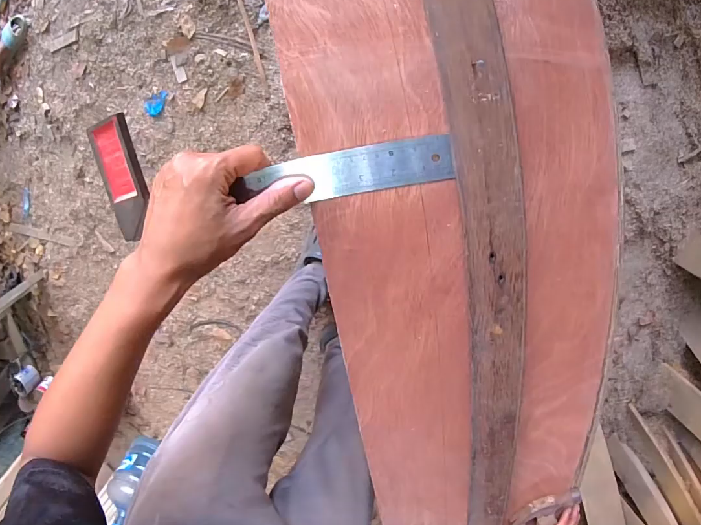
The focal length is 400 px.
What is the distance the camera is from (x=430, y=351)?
0.36 metres

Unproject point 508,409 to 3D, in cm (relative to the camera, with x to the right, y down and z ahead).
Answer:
(16.0, 14.5, 35.7)

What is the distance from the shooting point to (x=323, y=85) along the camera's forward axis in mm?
279

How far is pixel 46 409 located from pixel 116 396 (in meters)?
0.07

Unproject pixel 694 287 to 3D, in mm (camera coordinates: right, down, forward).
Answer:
(1186, 57, 983)

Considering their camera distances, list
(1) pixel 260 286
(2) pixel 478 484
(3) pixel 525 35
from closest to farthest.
(3) pixel 525 35
(2) pixel 478 484
(1) pixel 260 286

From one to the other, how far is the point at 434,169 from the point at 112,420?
33.4cm

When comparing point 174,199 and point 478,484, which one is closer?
point 174,199

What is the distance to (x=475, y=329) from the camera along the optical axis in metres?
0.34

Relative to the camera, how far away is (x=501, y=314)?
0.32m

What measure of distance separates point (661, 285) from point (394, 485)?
1260 millimetres

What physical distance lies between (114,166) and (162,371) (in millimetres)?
1333

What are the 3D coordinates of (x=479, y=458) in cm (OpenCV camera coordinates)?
(14.5, 21.4, 38.6)

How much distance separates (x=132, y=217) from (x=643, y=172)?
4.264 ft

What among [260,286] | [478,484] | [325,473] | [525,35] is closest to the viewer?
[525,35]

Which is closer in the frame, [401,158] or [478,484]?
[401,158]

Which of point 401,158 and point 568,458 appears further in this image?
point 568,458

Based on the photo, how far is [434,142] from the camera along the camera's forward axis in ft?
0.95

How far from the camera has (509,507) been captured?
432 mm

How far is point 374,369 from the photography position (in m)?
0.37

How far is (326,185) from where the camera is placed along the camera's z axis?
1.018 feet

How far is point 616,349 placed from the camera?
3.850ft

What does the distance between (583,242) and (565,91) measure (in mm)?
132
